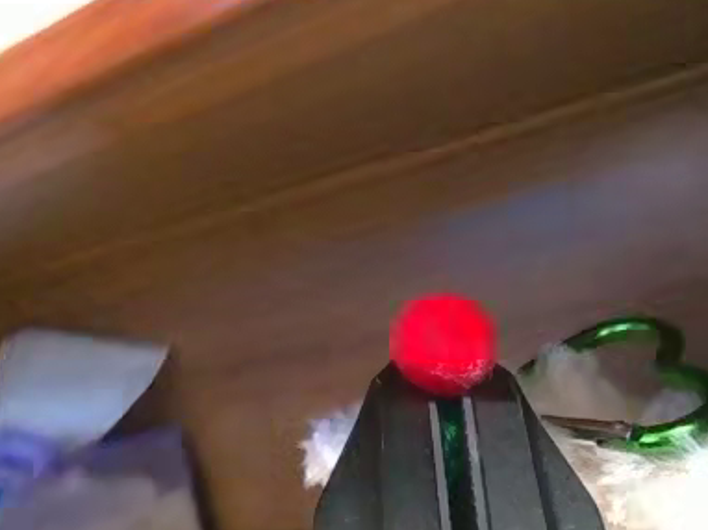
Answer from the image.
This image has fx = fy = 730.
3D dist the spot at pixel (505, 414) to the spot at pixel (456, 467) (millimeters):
9
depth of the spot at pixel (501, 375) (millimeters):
92
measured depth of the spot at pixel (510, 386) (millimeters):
89
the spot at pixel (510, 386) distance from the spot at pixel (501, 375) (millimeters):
3
